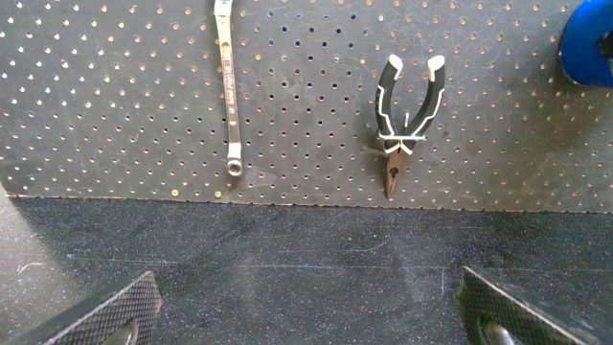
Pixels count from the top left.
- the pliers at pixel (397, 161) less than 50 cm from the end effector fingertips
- yes
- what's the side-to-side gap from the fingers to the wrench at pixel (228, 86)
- 8.8 cm to the left
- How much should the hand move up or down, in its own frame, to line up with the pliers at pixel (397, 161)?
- 6.2 cm down
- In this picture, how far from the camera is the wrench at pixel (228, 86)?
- about 31.0 cm
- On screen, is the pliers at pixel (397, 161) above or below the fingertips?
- above
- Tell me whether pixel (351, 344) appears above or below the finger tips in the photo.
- below
